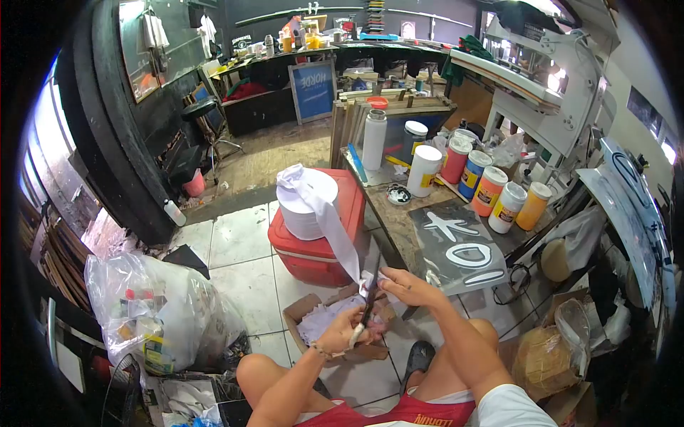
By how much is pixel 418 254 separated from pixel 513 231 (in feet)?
1.37

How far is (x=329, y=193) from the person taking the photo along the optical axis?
678 mm

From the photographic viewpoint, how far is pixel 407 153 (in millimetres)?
863

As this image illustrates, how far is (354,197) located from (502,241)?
1.935 ft

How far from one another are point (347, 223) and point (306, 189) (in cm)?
20.4

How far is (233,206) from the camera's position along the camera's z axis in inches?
50.50

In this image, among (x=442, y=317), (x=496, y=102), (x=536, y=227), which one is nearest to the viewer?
(x=442, y=317)

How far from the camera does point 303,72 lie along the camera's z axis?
1776 mm

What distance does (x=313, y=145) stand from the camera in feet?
5.84

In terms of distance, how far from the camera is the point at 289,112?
1931 mm

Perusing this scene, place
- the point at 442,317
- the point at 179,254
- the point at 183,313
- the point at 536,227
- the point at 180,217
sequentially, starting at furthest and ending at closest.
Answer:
1. the point at 180,217
2. the point at 179,254
3. the point at 536,227
4. the point at 183,313
5. the point at 442,317

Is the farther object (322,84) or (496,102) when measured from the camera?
(322,84)

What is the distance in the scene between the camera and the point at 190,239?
3.617ft

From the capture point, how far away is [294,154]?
1.73 m

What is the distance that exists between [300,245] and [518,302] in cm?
106.4

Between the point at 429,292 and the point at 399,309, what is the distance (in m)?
0.51

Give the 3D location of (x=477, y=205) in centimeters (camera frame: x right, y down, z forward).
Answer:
(45.1, -3.2, 71.4)

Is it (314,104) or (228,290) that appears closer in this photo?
(228,290)

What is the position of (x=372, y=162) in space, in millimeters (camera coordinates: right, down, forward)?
(71, -206, 851)

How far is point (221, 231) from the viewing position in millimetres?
1142

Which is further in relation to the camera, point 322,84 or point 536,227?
point 322,84

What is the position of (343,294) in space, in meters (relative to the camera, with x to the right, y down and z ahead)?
(-0.043, 0.312, 0.810)

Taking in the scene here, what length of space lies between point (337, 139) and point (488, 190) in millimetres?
882
